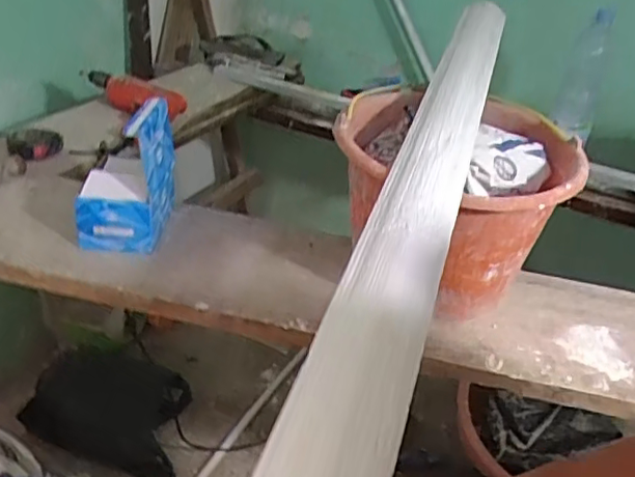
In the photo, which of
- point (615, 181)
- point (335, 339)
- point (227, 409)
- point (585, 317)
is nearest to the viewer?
point (335, 339)

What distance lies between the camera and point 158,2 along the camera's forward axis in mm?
1795

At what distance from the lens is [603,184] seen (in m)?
1.233

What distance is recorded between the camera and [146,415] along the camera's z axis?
161.4 cm

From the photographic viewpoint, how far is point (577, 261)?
130.2 centimetres

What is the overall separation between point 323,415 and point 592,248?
1.058 m

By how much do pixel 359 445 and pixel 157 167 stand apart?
54.4cm

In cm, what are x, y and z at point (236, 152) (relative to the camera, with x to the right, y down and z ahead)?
(-26.7, -28.1, 209.9)

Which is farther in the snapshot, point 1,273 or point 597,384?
point 1,273

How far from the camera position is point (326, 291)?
30.07 inches

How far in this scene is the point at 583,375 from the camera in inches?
27.18

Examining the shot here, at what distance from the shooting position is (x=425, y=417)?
1644mm

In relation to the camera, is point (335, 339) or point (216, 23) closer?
point (335, 339)

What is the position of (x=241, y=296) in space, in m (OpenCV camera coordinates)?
(-0.089, 0.067, 0.742)

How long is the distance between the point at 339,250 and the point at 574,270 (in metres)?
0.686

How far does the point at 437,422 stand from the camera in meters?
1.646

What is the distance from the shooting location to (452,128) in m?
0.684

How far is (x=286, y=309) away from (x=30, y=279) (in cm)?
31.1

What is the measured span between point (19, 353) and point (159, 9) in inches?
40.24

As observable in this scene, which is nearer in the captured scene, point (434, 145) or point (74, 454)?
point (434, 145)

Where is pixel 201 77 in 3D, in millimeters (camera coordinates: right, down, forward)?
(-261, -365, 1445)

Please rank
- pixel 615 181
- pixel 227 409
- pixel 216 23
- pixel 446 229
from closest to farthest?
pixel 446 229
pixel 615 181
pixel 227 409
pixel 216 23

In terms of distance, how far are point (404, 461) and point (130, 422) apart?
0.667 m
